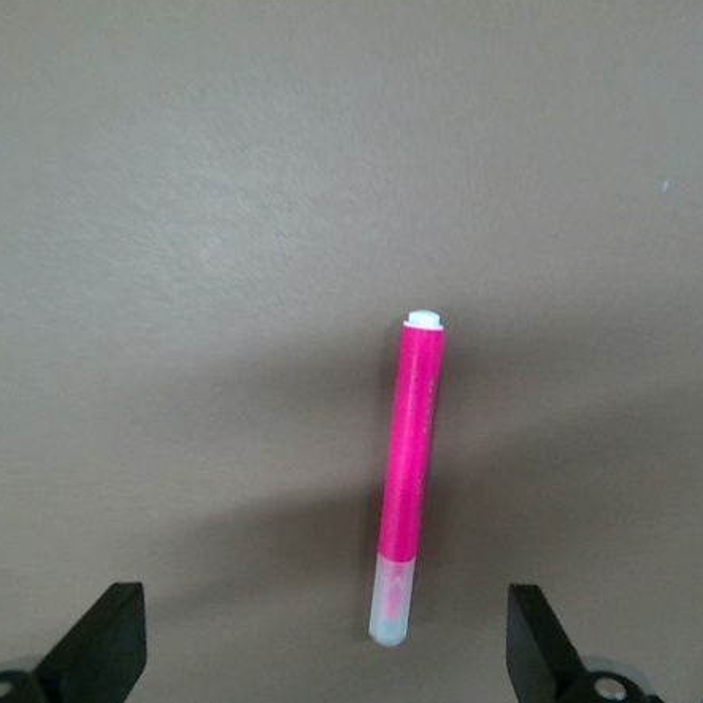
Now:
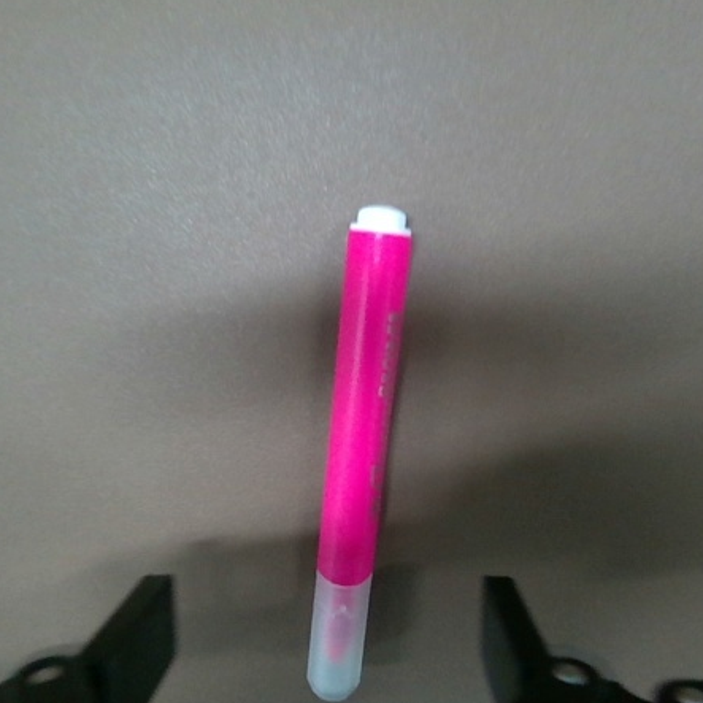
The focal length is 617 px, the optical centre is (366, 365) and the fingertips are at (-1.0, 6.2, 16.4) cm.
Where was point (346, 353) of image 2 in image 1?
[400, 410]
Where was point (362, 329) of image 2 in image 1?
[412, 391]
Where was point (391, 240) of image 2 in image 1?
[431, 333]
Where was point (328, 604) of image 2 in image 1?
[386, 576]
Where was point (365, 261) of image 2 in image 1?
[414, 346]
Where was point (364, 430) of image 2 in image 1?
[413, 460]
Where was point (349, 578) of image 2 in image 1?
[402, 557]
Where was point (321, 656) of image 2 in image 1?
[380, 614]
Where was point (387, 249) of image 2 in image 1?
[429, 339]
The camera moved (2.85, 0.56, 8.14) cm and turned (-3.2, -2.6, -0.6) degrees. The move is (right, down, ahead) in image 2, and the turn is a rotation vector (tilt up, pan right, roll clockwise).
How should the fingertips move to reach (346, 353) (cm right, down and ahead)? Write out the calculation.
Same point in image 1: (400, 410)
Lens distortion: small
Without the rotation = (400, 410) rotated by (3.2, 2.6, 0.6) degrees = (428, 376)
Parallax in x = 428 - 346 = 82 px
Pixels from centre = 428 - 366 = 62 px
Depth = (focal length · move right - pixels from centre · move ahead) / parallax = (617 · 2.85 - 62 · 8.14) / 82 = (1758.45 - 504.68) / 82 = 1253.77 / 82 = 15.3 cm
Right of the camera = (x - centre x) · depth / focal length = (346 - 366) · 15.3 / 617 = -0.5 cm
Down from the camera = (y - centre y) · depth / focal length = (353 - 365) · 15.3 / 617 = -0.3 cm
From the fingertips = (right, down, depth) - fingertips = (-0.5, -0.3, 15.3) - (-1.0, 6.2, 16.4) = (0.5, -6.5, -1.1) cm
If I closed now, would that point be between the fingertips? no
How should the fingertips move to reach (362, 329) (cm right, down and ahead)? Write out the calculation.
Same point in image 1: (412, 391)
Lens distortion: small
Without the rotation = (412, 391) rotated by (3.2, 2.6, 0.6) degrees = (440, 357)
Parallax in x = 440 - 362 = 78 px
Pixels from centre = 440 - 366 = 74 px
Depth = (focal length · move right - pixels from centre · move ahead) / parallax = (617 · 2.85 - 74 · 8.14) / 78 = (1758.45 - 602.36) / 78 = 1156.09 / 78 = 14.8 cm
Right of the camera = (x - centre x) · depth / focal length = (362 - 366) · 14.8 / 617 = -0.1 cm
Down from the camera = (y - centre y) · depth / focal length = (329 - 365) · 14.8 / 617 = -0.9 cm
From the fingertips = (right, down, depth) - fingertips = (-0.1, -0.9, 14.8) - (-1.0, 6.2, 16.4) = (0.9, -7.1, -1.6) cm
If I closed now, would that point be between the fingertips? no
